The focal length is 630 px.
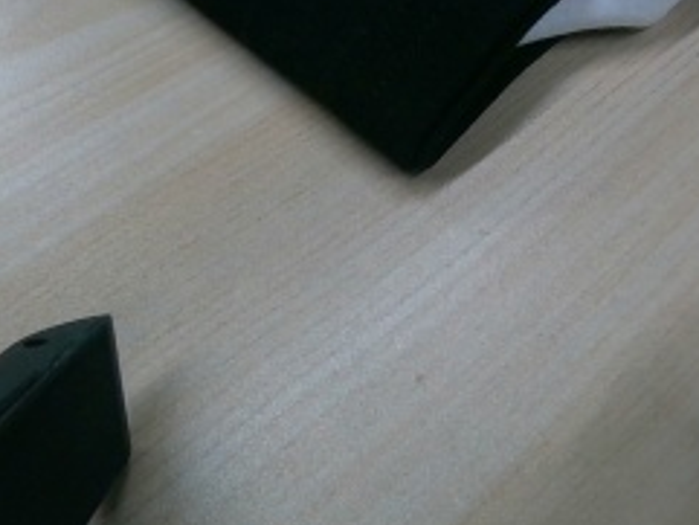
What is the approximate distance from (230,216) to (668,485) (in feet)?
0.30

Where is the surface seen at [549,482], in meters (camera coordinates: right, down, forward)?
(0.032, 0.035, 0.098)

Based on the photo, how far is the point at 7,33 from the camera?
150 mm

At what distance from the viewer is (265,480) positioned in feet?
0.33

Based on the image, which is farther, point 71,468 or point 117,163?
point 117,163

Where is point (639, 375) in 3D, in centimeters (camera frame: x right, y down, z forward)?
(5.0, 2.0, 10.6)

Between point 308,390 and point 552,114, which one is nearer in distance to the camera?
point 308,390

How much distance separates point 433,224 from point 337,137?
29 millimetres

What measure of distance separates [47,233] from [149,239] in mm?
20

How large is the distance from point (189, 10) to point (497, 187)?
0.09 metres

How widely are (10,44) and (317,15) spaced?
0.231 ft

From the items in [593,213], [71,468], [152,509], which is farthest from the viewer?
[593,213]

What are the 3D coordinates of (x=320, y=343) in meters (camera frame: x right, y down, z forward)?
(-0.005, 0.014, 0.110)

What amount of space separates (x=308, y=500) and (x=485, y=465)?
2.9 cm

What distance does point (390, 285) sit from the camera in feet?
0.38

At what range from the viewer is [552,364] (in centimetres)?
10.7

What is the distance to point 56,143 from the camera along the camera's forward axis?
0.13 metres

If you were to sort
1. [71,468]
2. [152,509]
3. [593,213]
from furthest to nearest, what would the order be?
[593,213] > [152,509] > [71,468]

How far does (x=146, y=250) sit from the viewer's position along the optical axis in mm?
120

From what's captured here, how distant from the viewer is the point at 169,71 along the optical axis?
0.467ft

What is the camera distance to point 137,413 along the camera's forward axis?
0.346ft

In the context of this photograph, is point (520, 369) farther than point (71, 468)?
Yes

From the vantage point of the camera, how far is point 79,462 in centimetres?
7.3
